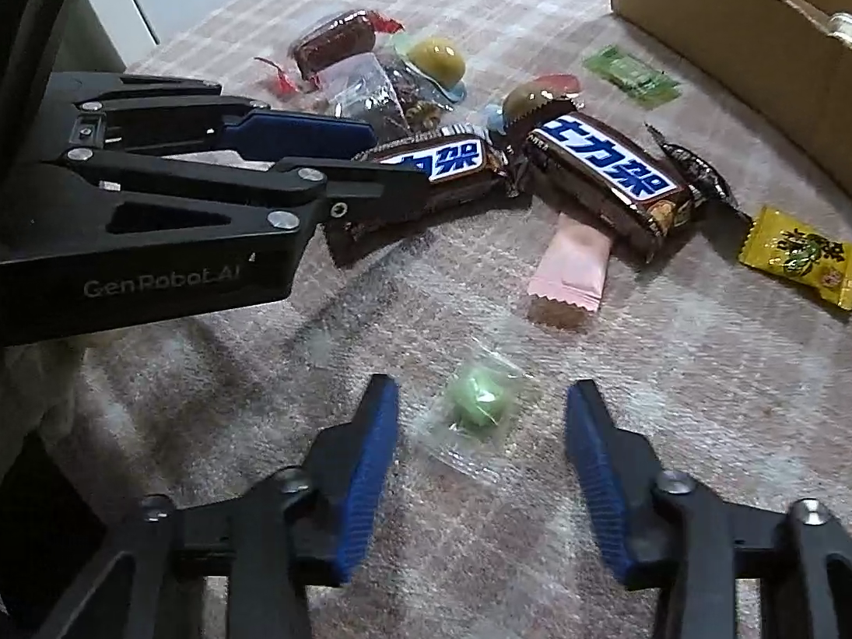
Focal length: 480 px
**Express, in the camera's frame, the shift needed to bring the pink sachet seen at (570, 261) to the location of the yellow sachet seen at (804, 255): left/right, up/down, forward/back. I need it in inches. Roughly is fine.**
right by 3 / up by 0 / back by 0

**Is the pink sachet seen at (570, 261) too wide for a 2 in grip?**
no

